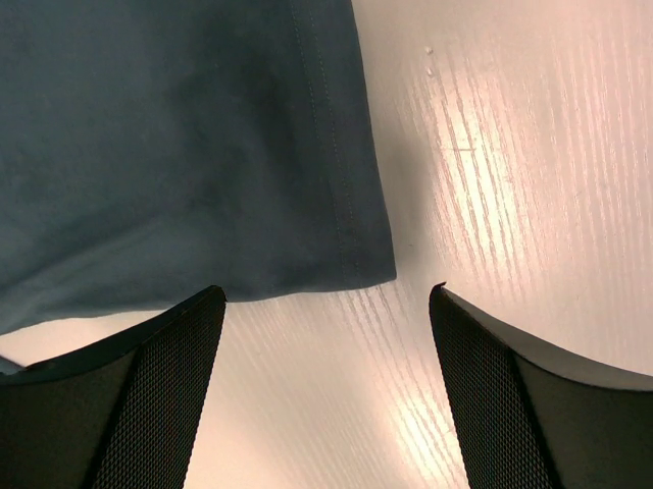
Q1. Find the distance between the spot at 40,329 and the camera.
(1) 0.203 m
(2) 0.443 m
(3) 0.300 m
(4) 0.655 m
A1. 1

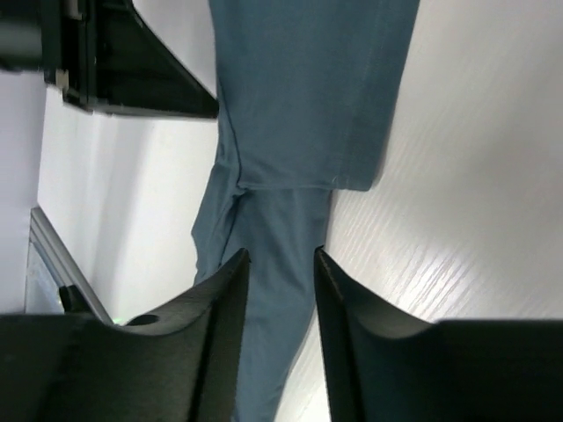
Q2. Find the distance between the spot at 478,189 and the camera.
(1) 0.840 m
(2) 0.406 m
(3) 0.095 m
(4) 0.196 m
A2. 4

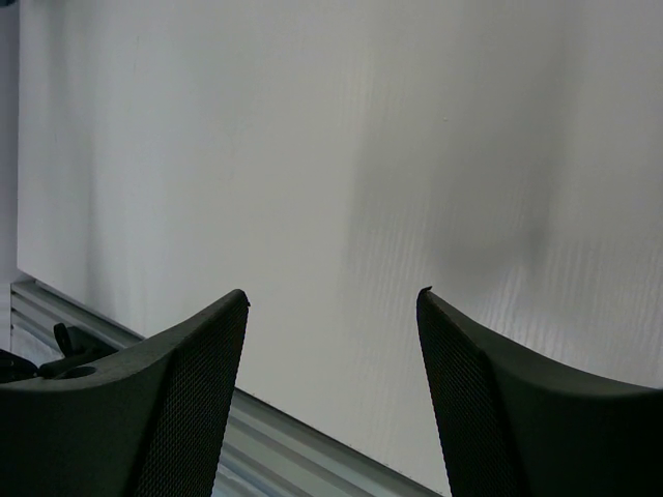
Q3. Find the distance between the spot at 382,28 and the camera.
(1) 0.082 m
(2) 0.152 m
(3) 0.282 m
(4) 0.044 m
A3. 3

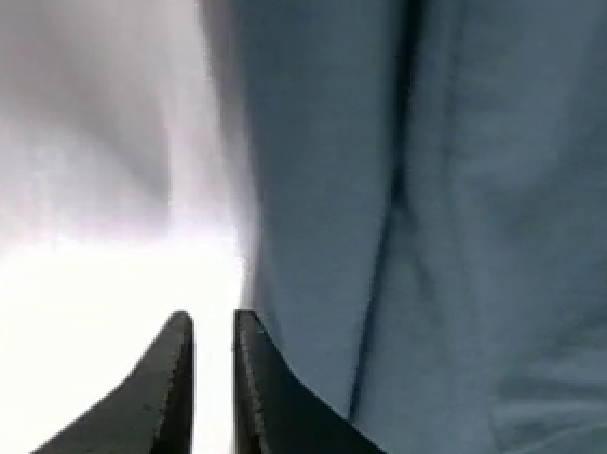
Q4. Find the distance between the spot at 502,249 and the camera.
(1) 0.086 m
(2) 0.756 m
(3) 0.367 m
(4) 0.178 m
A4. 4

